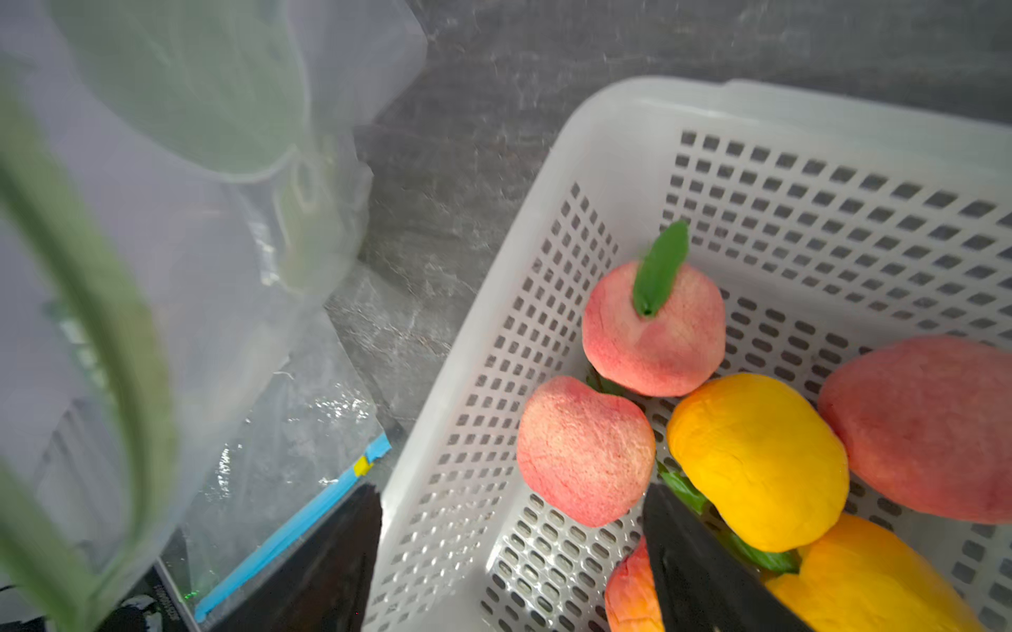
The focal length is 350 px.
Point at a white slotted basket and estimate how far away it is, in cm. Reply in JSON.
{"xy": [845, 205], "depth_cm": 15.9}
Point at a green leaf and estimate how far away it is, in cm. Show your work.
Position in the image: (665, 257)
Endpoints: (639, 314), (680, 220)
Size in the image = √((680 - 639)² + (314 - 220)²) = 103 px
True size ≈ 4.9 cm
Distance = focal length · true size / size in the image = 350 · 4.9 / 103 = 16.7 cm
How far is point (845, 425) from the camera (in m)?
0.164
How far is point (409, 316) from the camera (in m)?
0.313
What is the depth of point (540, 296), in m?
0.192
